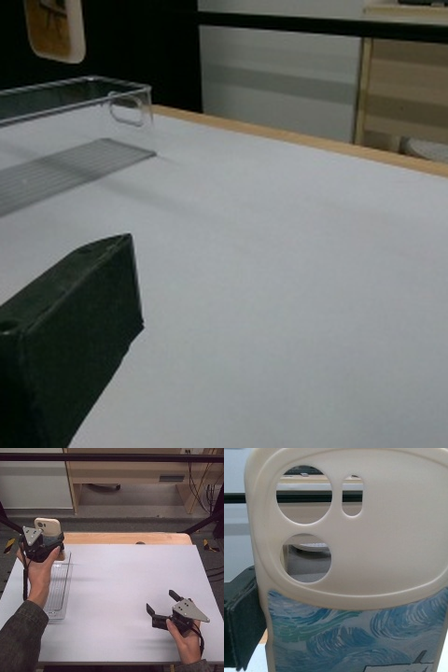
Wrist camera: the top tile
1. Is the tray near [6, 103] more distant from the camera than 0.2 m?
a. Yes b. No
a
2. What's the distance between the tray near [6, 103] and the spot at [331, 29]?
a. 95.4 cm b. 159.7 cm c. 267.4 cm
a
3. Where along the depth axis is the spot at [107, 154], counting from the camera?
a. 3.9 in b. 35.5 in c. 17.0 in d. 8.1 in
c
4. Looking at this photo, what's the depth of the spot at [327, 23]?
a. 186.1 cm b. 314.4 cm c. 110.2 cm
c
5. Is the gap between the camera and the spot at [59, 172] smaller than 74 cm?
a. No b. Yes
b
